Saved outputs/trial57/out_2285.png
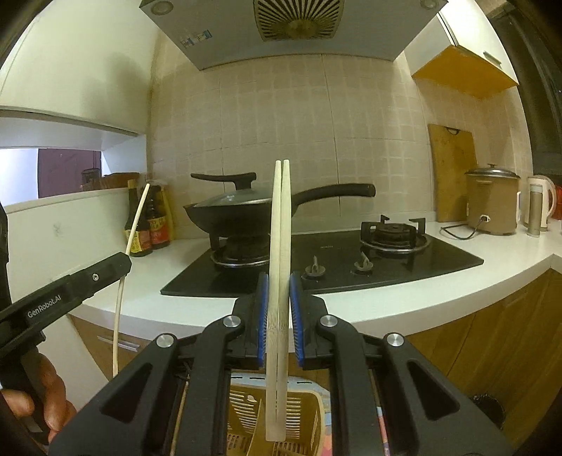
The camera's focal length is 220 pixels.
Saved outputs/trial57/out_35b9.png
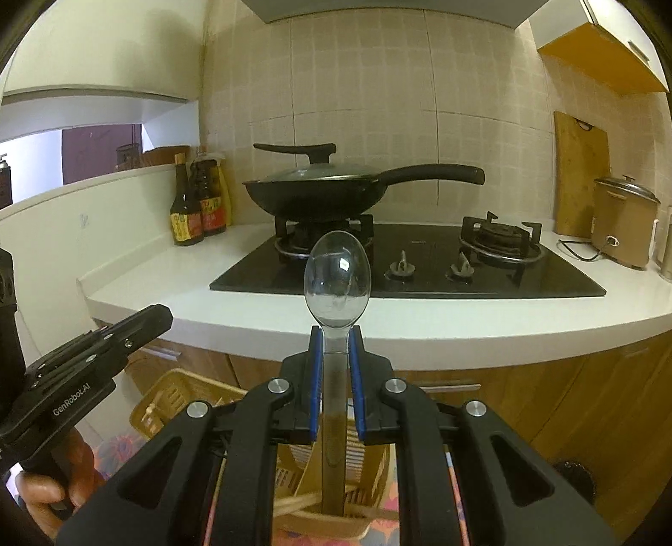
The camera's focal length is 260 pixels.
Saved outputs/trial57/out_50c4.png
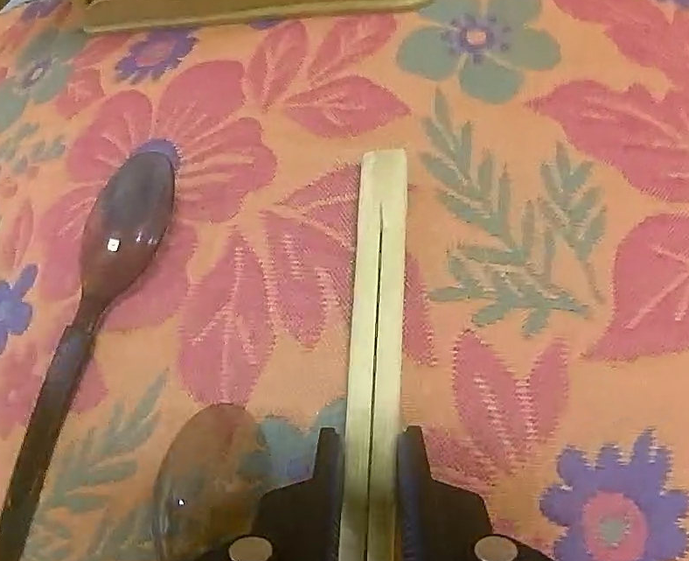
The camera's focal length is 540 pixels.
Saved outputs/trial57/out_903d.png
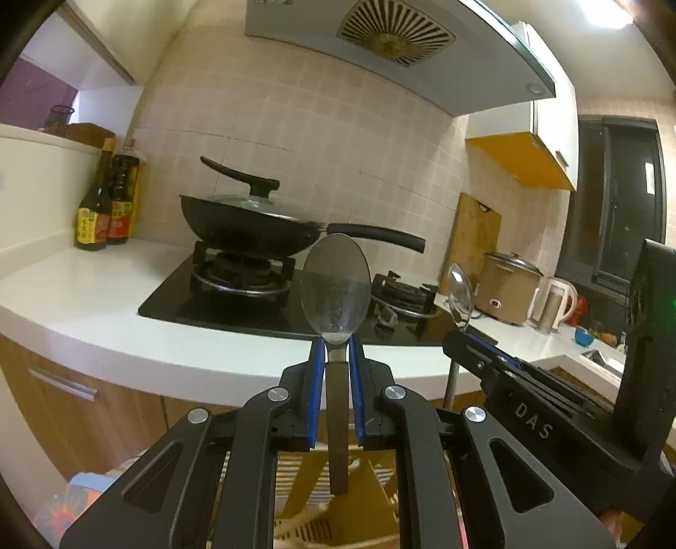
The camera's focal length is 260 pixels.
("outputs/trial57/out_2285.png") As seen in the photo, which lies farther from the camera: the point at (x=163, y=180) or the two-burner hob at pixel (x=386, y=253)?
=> the point at (x=163, y=180)
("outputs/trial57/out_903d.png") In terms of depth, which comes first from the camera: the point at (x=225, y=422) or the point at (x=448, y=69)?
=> the point at (x=225, y=422)
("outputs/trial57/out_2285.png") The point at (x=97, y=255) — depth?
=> 0.503 metres
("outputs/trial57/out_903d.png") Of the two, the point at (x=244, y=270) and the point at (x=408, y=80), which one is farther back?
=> the point at (x=408, y=80)
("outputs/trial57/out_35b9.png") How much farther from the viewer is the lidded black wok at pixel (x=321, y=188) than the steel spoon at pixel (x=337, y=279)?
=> 0.283 metres
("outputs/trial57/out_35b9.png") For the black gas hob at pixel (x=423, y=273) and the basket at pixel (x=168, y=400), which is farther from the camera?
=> the black gas hob
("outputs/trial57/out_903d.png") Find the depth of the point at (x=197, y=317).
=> 0.319 metres
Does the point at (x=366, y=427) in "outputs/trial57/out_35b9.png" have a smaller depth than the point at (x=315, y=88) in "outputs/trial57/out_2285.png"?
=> yep
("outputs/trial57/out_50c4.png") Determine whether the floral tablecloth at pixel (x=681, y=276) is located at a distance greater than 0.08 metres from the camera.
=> yep
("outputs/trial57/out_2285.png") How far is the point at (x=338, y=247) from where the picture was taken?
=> 0.580 metres
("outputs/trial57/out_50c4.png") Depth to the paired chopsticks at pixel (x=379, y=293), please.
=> 0.144 metres
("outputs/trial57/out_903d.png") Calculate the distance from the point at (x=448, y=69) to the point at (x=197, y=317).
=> 0.944 metres
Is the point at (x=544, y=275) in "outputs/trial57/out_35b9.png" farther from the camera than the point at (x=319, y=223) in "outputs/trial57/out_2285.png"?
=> nope
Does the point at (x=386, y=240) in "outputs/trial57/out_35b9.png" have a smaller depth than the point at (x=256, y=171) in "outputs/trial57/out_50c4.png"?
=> nope
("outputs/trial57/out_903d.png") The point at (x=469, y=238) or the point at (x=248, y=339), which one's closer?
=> the point at (x=248, y=339)
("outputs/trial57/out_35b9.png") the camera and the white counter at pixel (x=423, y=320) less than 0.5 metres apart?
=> yep
